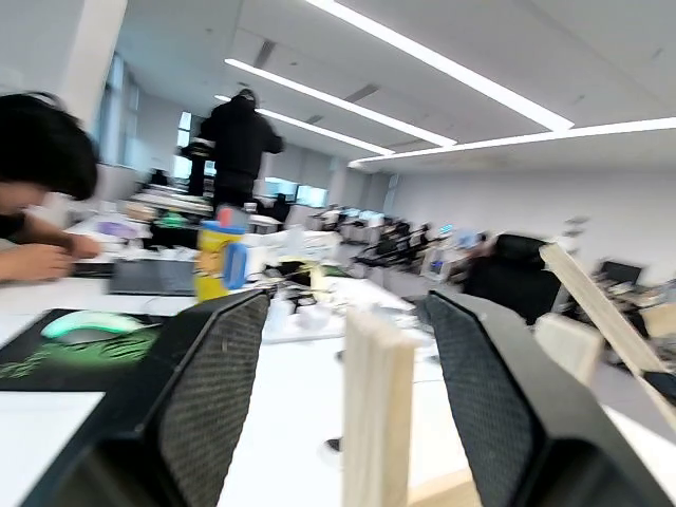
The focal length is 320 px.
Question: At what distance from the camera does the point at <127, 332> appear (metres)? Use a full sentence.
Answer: The point at <127, 332> sits 0.564 meters from the camera.

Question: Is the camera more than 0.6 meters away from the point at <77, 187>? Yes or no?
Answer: yes

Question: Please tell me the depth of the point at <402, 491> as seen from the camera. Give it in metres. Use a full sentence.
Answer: From the viewpoint of this photo, the point at <402, 491> is 0.140 meters away.

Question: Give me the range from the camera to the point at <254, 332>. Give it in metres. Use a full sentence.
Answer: The point at <254, 332> has a depth from the camera of 0.088 meters.

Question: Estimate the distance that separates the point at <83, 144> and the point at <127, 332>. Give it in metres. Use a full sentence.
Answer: As the crow flies, the point at <83, 144> to the point at <127, 332> is 0.480 meters.

